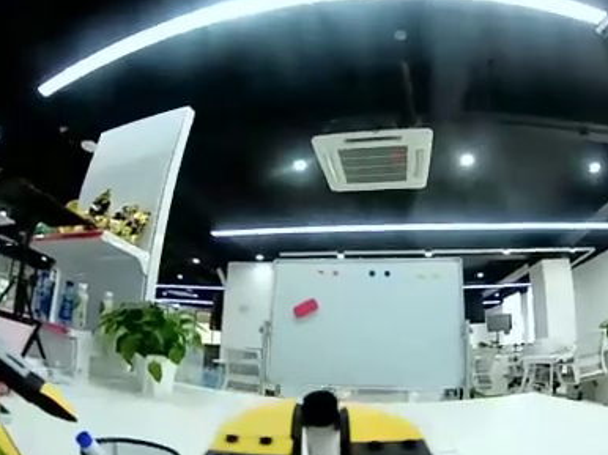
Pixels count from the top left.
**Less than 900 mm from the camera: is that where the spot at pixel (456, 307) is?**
no

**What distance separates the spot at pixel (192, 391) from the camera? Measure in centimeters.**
111.8 cm

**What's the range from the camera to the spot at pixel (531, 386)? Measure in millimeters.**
3365 mm

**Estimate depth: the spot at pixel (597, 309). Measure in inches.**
167.3 in

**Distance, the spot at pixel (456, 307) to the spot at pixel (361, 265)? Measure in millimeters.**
474 mm

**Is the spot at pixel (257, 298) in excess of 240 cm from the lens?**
yes

